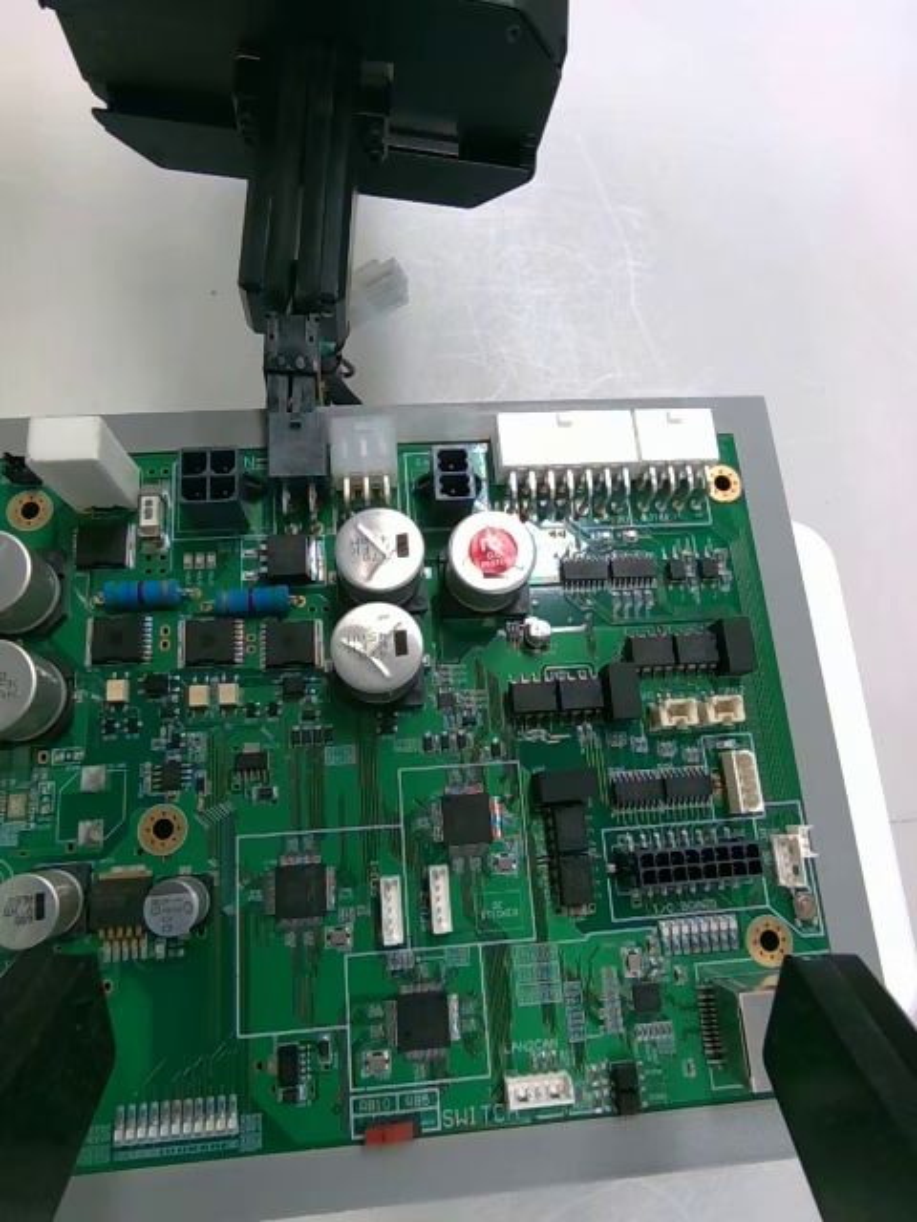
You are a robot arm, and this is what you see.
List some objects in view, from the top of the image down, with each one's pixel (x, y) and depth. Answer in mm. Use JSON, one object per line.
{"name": "green circuit board", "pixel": [551, 879], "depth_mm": 148}
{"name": "gray flat plate", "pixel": [253, 1190], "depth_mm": 131}

